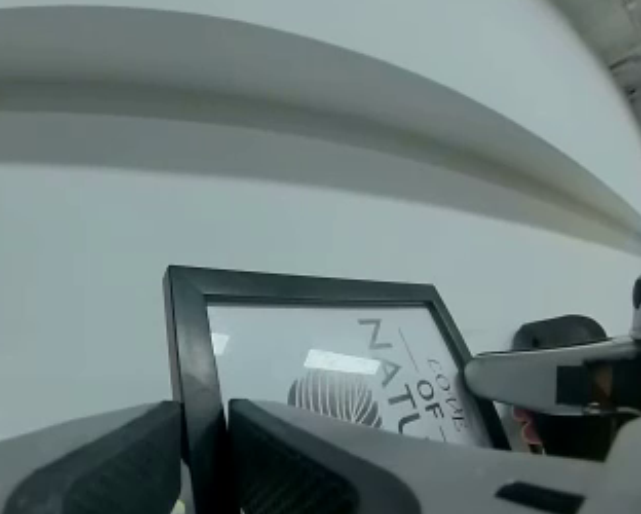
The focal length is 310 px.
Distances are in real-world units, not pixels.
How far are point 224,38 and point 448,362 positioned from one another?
43.2 centimetres

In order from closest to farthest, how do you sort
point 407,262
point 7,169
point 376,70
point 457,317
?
point 7,169 < point 376,70 < point 407,262 < point 457,317

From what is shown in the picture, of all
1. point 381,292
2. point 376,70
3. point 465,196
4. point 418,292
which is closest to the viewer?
point 381,292

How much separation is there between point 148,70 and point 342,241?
41.9 centimetres

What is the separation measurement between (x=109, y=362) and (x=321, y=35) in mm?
538

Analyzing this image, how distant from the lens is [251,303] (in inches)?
5.78

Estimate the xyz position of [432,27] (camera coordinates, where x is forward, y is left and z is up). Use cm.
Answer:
(56.8, -25.6, 44.6)

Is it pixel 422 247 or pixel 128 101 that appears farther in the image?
pixel 422 247

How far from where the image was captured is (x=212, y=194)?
0.441 meters

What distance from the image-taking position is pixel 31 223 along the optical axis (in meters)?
0.293

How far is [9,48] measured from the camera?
225 mm

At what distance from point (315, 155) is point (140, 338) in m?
0.420

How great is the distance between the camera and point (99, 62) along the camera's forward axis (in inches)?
12.58

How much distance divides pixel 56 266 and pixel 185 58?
35.3 centimetres

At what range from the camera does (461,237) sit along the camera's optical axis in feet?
2.395

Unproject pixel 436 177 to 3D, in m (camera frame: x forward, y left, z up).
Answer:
(0.718, -0.265, 0.172)

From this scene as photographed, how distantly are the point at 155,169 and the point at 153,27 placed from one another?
0.200 metres

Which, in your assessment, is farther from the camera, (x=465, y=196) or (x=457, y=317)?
(x=465, y=196)

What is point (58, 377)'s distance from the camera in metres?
0.290

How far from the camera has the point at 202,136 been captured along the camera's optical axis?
0.445 m

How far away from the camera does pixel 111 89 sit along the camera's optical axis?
14.72 inches

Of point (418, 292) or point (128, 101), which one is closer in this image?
point (418, 292)

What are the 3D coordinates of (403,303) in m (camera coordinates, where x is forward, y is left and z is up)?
(0.207, -0.054, -0.029)
